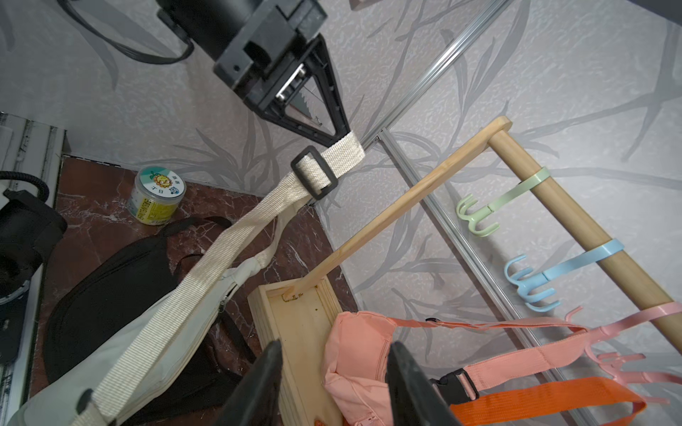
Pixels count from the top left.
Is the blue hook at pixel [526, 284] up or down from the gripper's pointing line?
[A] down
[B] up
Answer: A
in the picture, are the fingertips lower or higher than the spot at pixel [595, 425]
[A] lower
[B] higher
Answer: B
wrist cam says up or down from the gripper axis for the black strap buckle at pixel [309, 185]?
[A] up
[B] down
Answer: A
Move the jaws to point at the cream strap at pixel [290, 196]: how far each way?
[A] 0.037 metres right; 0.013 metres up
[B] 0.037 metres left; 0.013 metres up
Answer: B
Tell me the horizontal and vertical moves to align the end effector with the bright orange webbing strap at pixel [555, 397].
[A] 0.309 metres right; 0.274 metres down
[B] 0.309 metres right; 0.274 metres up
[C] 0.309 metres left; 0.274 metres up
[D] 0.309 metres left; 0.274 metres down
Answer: A
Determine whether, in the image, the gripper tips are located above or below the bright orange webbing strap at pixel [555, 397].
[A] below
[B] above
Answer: B
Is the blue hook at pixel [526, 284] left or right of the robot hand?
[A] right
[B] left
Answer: A
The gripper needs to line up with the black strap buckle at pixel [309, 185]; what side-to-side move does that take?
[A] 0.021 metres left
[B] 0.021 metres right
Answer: A
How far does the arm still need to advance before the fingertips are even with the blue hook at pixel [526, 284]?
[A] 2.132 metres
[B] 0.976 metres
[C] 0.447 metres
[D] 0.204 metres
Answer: D
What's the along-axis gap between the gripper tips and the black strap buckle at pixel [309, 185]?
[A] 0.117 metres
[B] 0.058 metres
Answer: A
